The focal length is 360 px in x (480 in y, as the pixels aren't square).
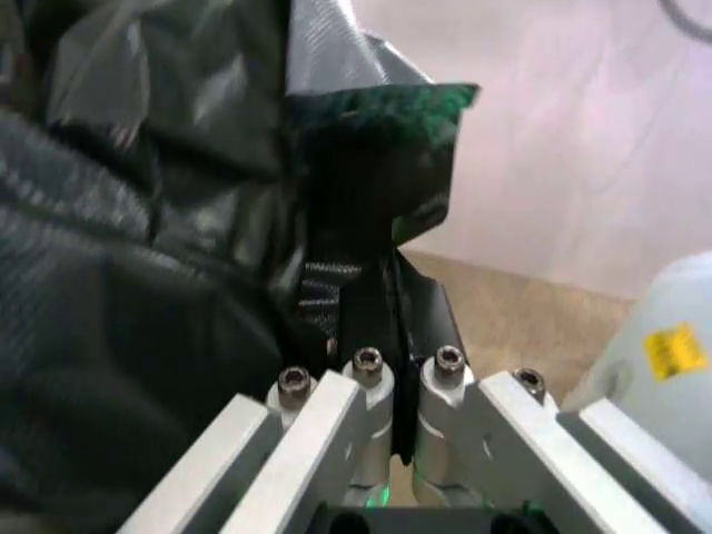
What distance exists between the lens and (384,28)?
521 millimetres

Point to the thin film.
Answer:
[168, 277]

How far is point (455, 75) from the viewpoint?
1.768 ft

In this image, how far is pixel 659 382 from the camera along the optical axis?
263mm

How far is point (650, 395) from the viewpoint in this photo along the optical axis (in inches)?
10.54
